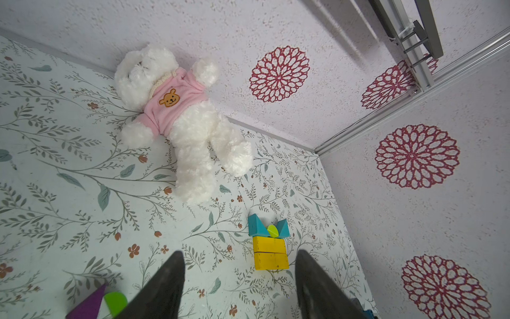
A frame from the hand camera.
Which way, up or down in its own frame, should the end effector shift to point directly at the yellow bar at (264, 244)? down
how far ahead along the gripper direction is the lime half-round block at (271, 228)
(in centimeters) 24 cm
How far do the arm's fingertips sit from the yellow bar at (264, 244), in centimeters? 33 cm
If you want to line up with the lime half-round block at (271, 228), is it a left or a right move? right
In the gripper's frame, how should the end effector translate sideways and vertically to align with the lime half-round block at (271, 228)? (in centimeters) right: 7 cm, down: 24 cm
